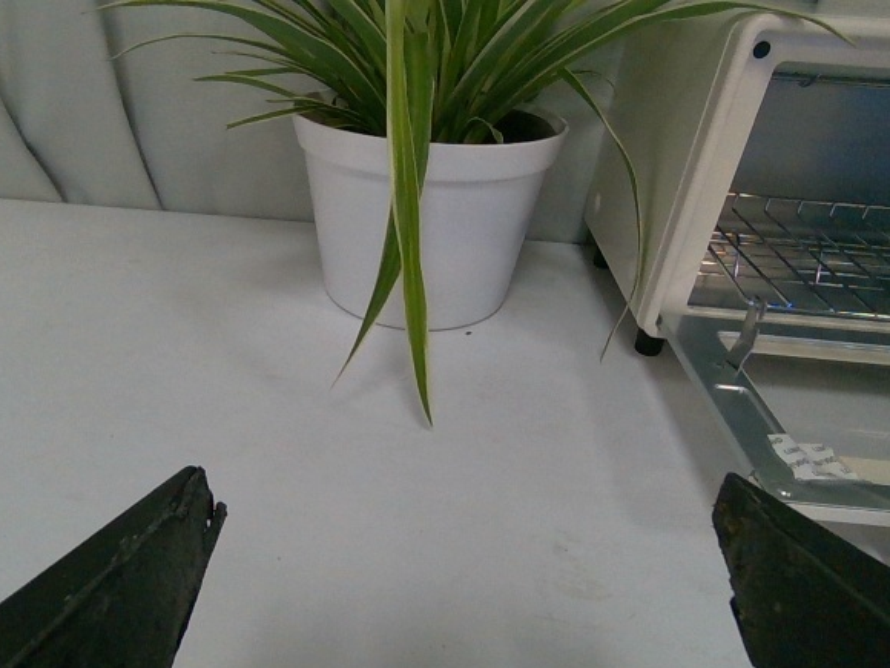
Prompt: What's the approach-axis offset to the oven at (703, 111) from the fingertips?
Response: About 10.1 in along the axis.

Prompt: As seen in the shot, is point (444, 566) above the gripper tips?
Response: No.

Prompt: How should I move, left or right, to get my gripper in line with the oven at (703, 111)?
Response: Right, no doubt.

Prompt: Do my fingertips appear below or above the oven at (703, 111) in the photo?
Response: The fingertips appear below the oven at (703, 111) in the photo.

